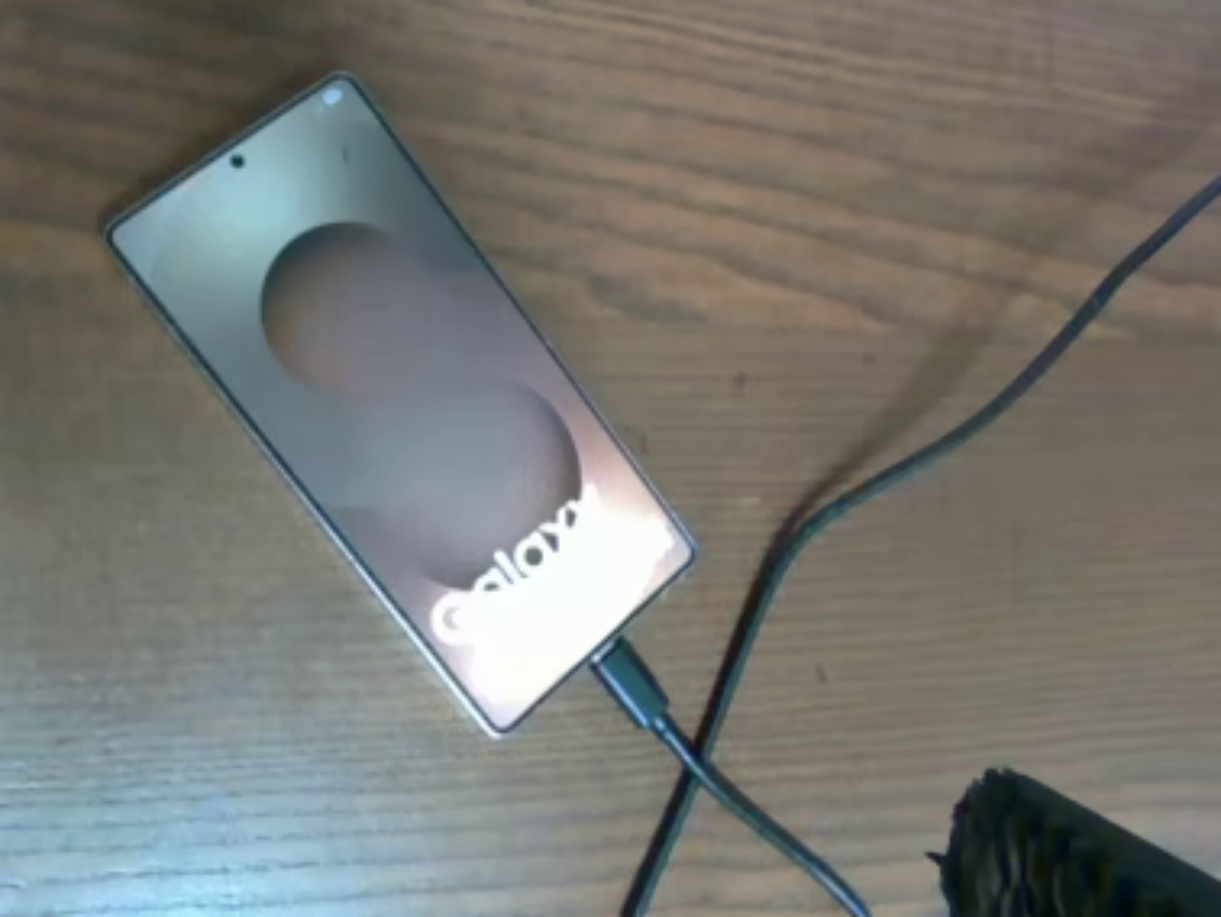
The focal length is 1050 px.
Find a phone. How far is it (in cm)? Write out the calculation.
Position in the image: (314, 279)
Opposite edges: (223, 150), (592, 653)
Size in pixels = sqrt((592 - 223)^2 + (653 - 150)^2) = 624 px
Physical size ≈ 16.0 cm
Depth = focal length * physical size / size in pixels = 1050 * 16.0 / 624 = 26.9 cm
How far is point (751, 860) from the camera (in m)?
0.301
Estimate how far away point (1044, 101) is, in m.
0.358
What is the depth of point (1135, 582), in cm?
35.5
